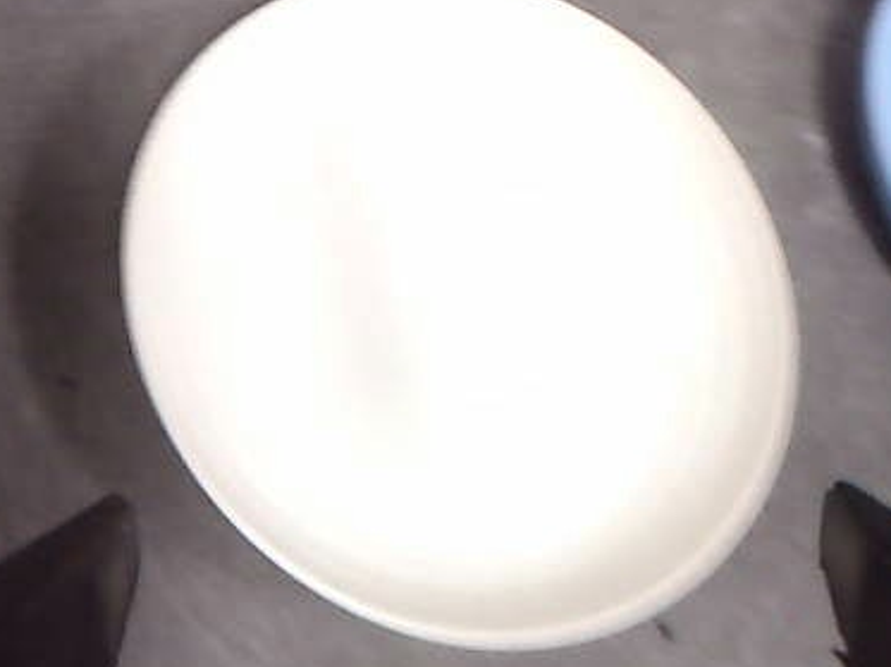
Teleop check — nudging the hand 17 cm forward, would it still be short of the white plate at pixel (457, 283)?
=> yes
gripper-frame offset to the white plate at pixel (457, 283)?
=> 0.9 cm to the left; 5.5 cm down; 21.1 cm forward
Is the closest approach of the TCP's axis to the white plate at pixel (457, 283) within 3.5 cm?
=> no
